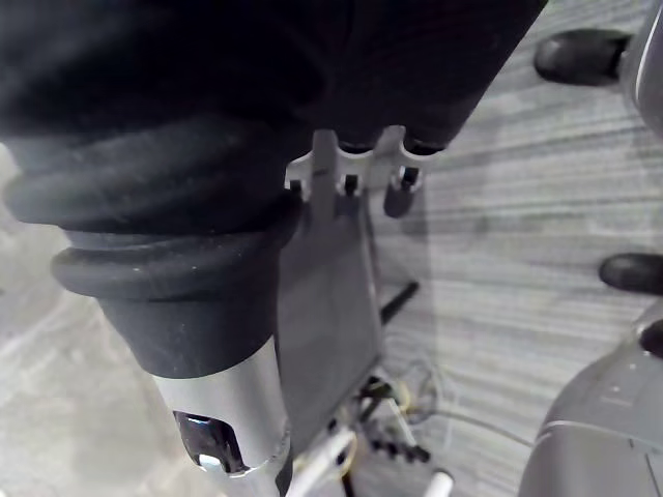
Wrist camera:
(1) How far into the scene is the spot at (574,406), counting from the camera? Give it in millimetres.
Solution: ~268 millimetres
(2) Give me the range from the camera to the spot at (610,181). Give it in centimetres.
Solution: ~48.0 centimetres
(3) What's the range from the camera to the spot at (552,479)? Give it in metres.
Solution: ~0.221 metres
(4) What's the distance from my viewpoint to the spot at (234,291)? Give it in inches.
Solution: ~2.5 inches
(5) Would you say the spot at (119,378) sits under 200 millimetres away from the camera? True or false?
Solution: false
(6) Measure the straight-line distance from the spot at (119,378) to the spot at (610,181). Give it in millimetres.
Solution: ~710 millimetres
